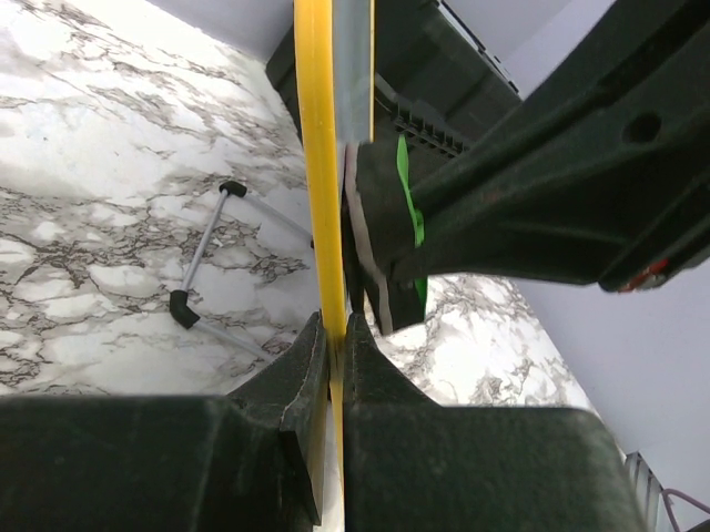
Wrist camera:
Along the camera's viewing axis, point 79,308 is 23.0 cm out.
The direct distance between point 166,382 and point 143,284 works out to 6.4 cm.
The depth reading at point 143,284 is 26.5 cm.
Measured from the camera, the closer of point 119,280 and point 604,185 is point 604,185.
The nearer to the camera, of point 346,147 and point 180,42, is point 346,147.
